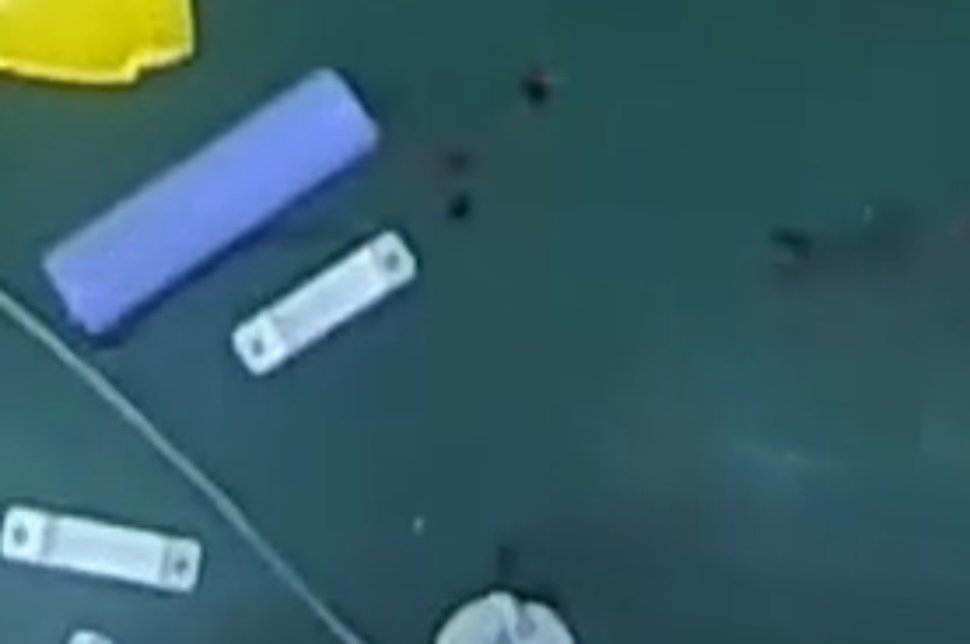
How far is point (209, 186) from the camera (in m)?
0.468
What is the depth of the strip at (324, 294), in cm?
48.5
